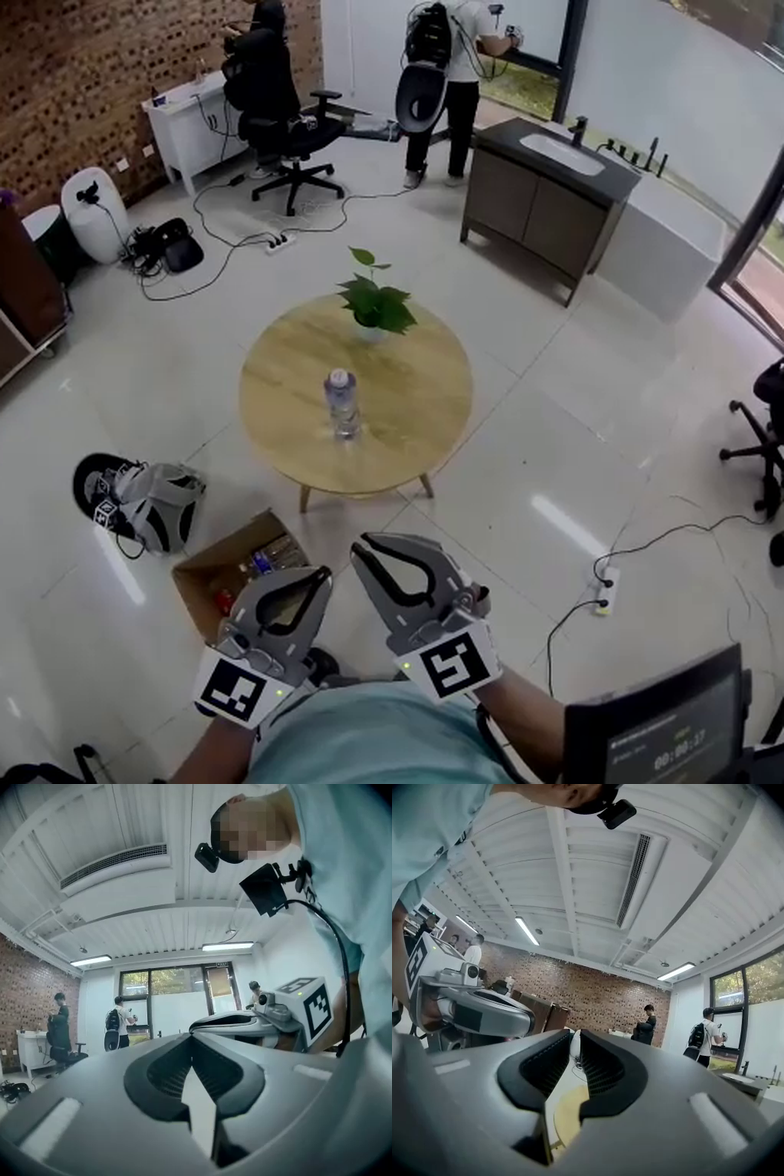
Tell me how far into the scene pixel (x=622, y=873) sits, measured from the camera. Give it in feet. Leave out the unit.
=> 4.1
What is the distance between pixel (x=652, y=940) and pixel (x=652, y=947), measured point to point in feet? Leave out the unit.
=> 0.5
What is the distance between the camera and pixel (x=488, y=967) in feet? Leave out the unit.
=> 12.3
Is the camera closer to pixel (x=652, y=940) than to pixel (x=657, y=960)?
=> Yep.
whats closer to the camera pixel (x=615, y=1026) or pixel (x=652, y=947)
=> pixel (x=652, y=947)
What's the z-distance of pixel (x=541, y=1009) from the camera in feet? Leave out the unit.
=> 7.2
How far are pixel (x=615, y=1026) and pixel (x=622, y=873) from each other in feet? Leave out the unit.
=> 11.8
